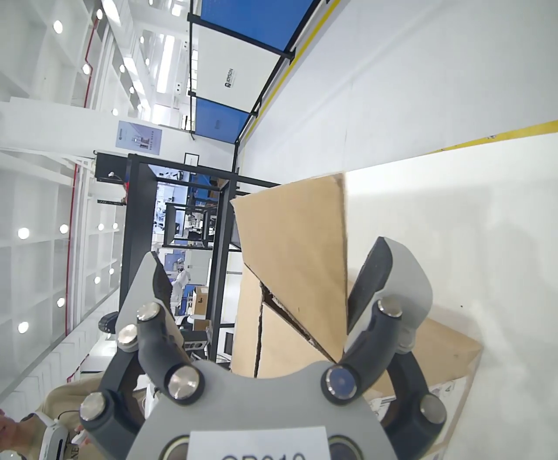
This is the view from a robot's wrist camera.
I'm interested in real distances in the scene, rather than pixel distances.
Give an estimate of the distance between the point at <377, 180> and the point at <345, 93>.
Answer: About 58.0 inches.
Depth to the point at <345, 93>, please.
Answer: About 56.7 inches.
Is the point at <444, 117> out past 60 inches from the camera? Answer yes or no.
Answer: No.
For this photo, is the point at <418, 308> or the point at <75, 129> closer to the camera?
Answer: The point at <418, 308>.
camera distance: the point at <377, 180> less than the point at <389, 143>? Answer yes or no.
Answer: Yes.
The point at <504, 269> closer than 3.7 inches to the lens? Answer yes or no.
Answer: No.
What's the straight distance from the point at <389, 143> over to the point at <444, 117>?
Answer: About 10.7 inches.
What is the distance between the point at <504, 269> and the point at <418, 308>, measured point to point?
Answer: About 6.8 inches.
